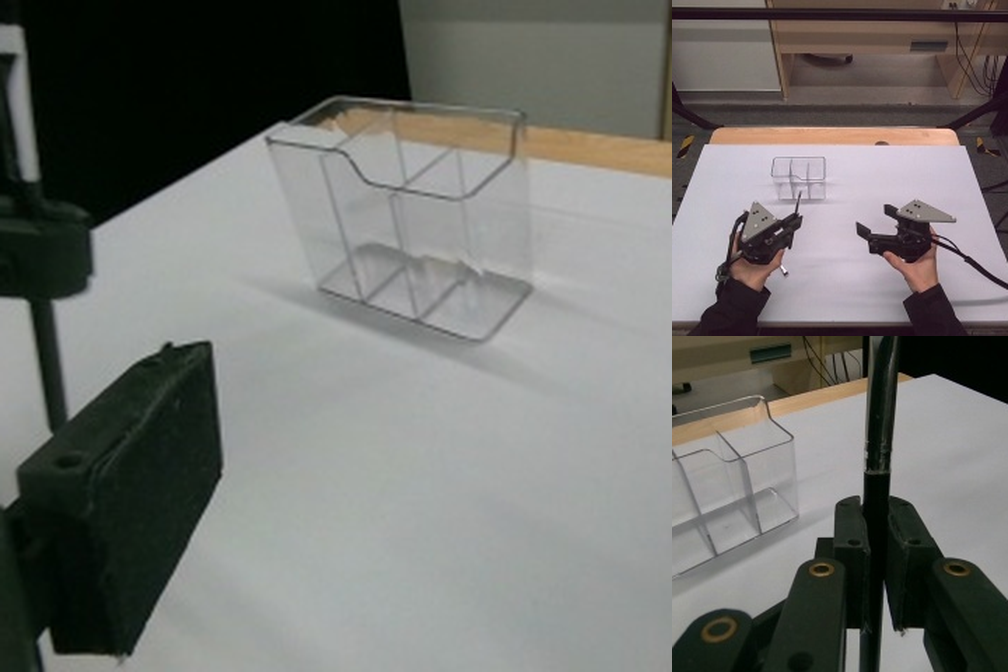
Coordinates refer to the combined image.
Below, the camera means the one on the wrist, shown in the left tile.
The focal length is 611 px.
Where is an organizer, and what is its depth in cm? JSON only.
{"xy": [410, 211], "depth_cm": 28.6}
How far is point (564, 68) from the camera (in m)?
1.449
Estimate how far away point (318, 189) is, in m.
0.321
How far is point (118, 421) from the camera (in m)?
0.071
